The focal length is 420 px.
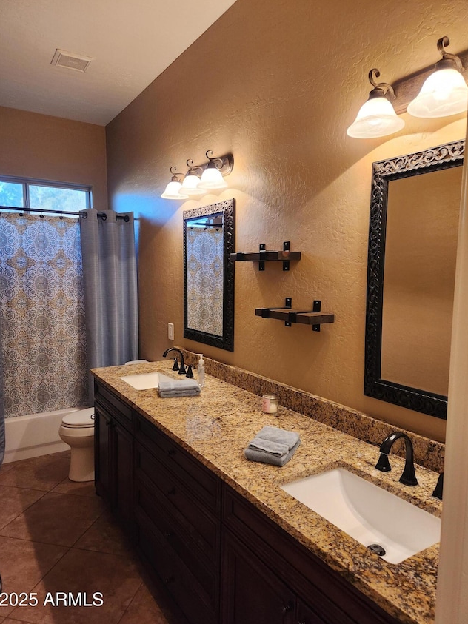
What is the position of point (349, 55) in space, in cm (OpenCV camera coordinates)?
(44, -97, 160)

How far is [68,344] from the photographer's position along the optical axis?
141 inches

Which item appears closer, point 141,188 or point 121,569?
point 121,569

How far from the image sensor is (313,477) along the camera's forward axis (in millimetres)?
1338

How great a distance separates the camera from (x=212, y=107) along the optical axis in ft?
8.09

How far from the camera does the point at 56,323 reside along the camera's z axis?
3519mm

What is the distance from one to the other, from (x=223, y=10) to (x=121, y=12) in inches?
22.1

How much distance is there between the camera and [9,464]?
11.0 feet

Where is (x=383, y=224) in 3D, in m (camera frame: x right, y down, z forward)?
(0.53, -0.31, 1.48)

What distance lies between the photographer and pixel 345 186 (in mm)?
1639

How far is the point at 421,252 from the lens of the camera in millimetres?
1360

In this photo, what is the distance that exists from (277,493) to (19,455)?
300 centimetres

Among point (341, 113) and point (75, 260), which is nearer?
point (341, 113)

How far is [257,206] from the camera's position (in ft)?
7.04

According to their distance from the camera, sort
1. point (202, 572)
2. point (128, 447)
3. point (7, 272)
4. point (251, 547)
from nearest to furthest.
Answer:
point (251, 547) → point (202, 572) → point (128, 447) → point (7, 272)

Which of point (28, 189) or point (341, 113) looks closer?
point (341, 113)

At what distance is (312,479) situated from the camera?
1337mm

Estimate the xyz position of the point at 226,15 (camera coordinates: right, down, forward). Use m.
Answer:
(-0.04, -1.61, 2.28)

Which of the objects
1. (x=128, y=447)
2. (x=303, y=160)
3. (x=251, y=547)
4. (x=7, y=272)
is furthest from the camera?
(x=7, y=272)

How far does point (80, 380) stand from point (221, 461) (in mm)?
2623

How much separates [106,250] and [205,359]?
1.57 metres

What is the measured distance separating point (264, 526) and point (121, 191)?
3336 millimetres

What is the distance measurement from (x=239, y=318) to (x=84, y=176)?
8.41 ft
